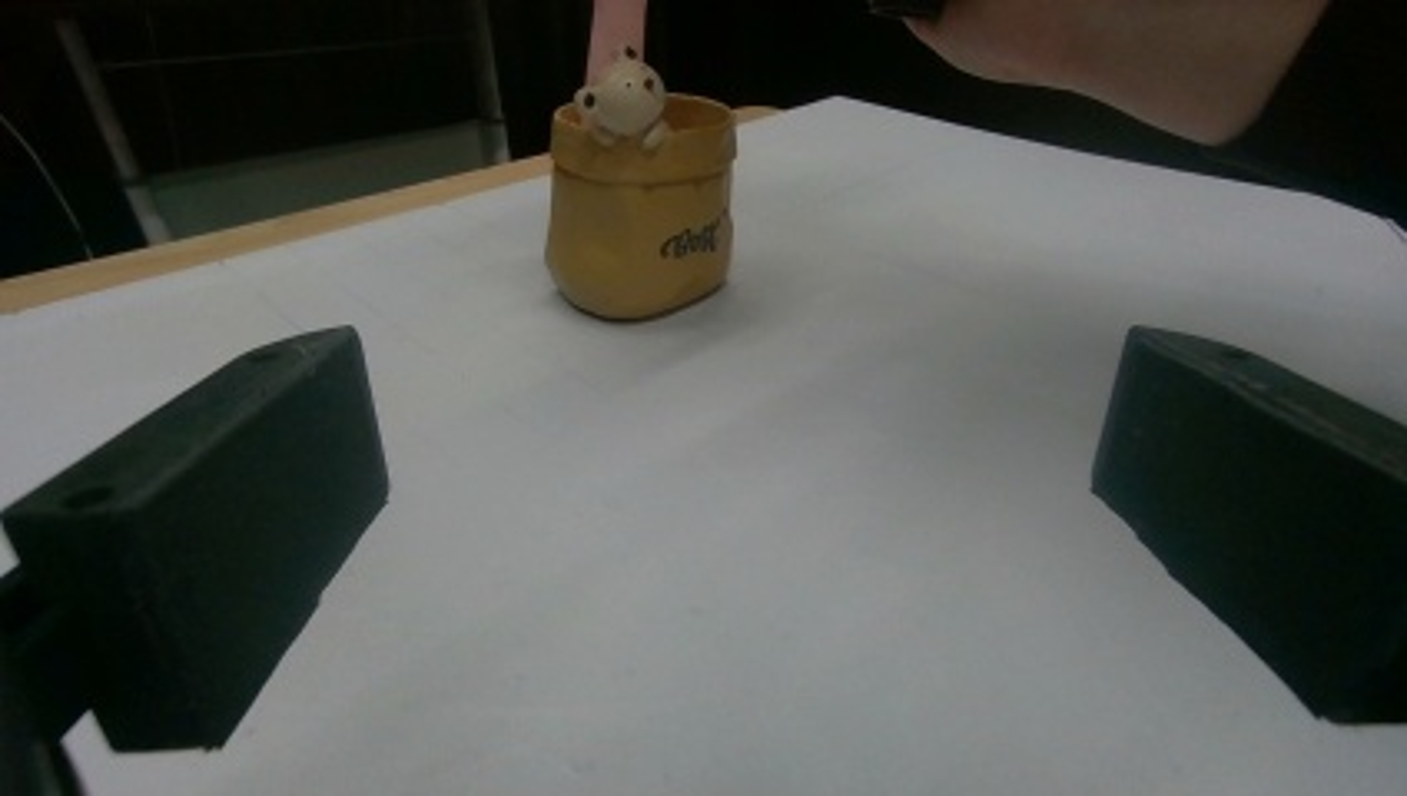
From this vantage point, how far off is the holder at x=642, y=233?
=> About 11.3 in
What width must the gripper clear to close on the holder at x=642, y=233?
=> About 2.9 in
